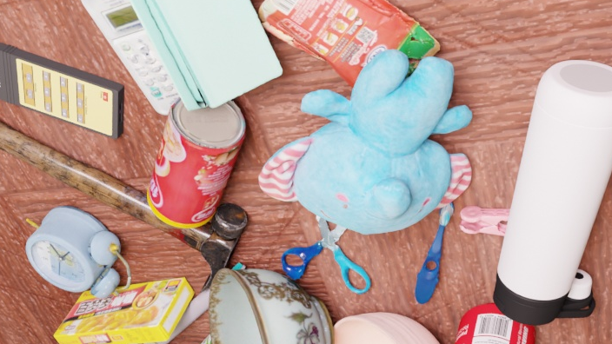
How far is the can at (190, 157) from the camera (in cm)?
71.3
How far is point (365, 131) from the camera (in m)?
0.57
